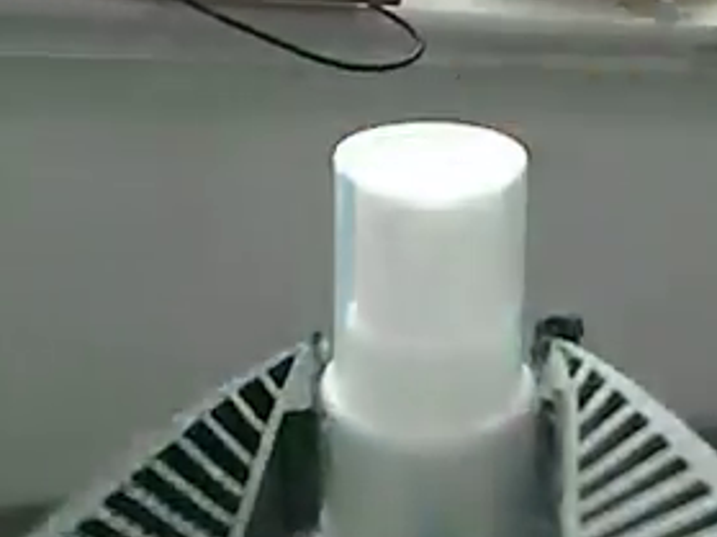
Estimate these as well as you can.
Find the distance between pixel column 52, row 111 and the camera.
approx. 48.2 cm

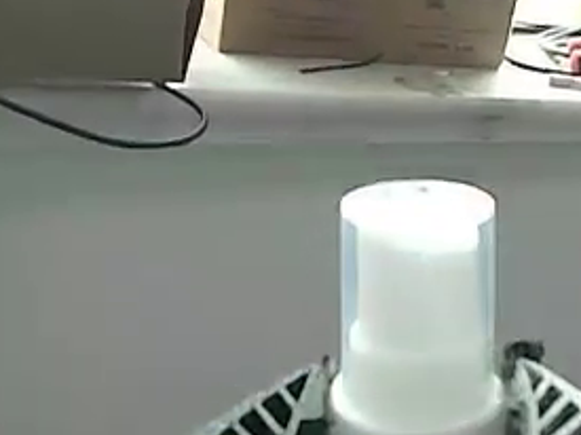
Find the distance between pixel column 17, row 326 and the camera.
approx. 47.0 cm

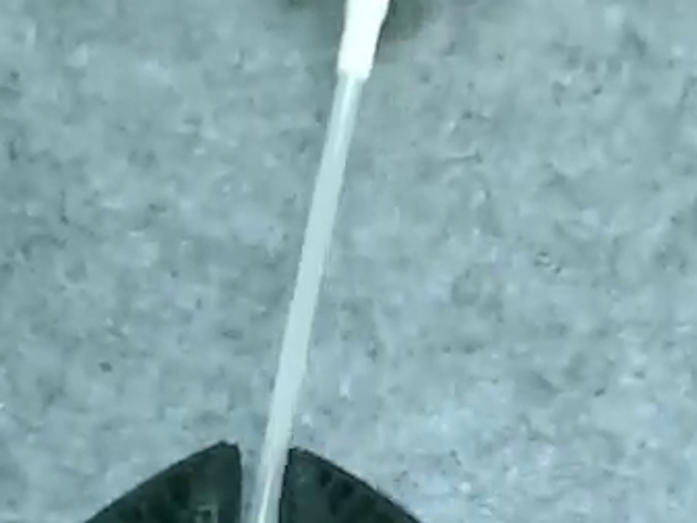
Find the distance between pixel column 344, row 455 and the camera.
approx. 13.2 cm

